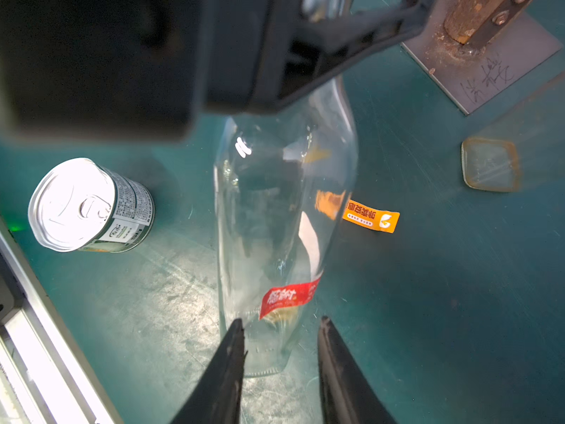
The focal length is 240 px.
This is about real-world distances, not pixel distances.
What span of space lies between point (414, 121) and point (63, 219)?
0.368 m

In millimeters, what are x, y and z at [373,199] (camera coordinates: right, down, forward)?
(97, -13, 258)

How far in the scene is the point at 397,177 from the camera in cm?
26.1

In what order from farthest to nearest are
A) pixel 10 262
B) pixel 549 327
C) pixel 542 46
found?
pixel 542 46
pixel 10 262
pixel 549 327

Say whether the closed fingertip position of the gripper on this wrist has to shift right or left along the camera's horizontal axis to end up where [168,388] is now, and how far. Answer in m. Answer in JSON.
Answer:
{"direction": "left", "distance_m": 0.109}

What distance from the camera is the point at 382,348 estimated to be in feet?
0.762

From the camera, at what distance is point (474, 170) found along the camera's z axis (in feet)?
0.834

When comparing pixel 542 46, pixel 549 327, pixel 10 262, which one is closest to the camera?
pixel 549 327

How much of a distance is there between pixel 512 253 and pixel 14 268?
1.728 ft

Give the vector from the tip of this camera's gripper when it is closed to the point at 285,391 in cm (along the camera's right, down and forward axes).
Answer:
(0.5, 10.9, 13.2)

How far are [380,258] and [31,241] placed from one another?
15.39 inches

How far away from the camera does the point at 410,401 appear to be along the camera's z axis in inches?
8.81

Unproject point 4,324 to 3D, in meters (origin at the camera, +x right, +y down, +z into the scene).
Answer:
(-0.297, 0.112, 0.251)

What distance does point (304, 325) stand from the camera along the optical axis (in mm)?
239

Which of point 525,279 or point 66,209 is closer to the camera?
point 66,209

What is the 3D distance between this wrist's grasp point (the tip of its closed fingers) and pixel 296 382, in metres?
0.168

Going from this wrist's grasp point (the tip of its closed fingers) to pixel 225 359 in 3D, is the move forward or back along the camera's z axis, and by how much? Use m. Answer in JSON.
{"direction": "back", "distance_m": 0.024}

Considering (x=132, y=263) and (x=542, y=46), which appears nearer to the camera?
(x=132, y=263)

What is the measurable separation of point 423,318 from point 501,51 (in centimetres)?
30.4

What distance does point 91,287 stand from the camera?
255 millimetres

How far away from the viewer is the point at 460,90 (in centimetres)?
27.6

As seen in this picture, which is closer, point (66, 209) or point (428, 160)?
point (66, 209)

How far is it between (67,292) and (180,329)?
0.135 meters

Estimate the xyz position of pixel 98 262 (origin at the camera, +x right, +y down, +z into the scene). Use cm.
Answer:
(-20.5, 5.1, 26.0)

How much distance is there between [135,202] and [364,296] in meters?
0.243

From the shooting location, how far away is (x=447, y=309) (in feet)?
0.774

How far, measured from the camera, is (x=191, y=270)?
253mm
